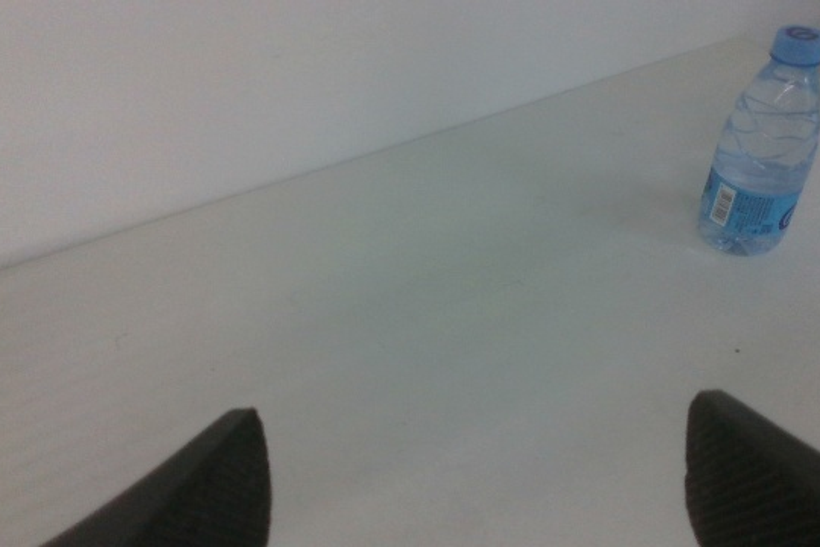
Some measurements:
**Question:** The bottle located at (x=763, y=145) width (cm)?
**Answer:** 6.4 centimeters

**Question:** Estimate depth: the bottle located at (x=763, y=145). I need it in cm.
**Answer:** 46.5 centimeters

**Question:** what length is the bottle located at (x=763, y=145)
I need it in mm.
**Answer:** 165 millimeters

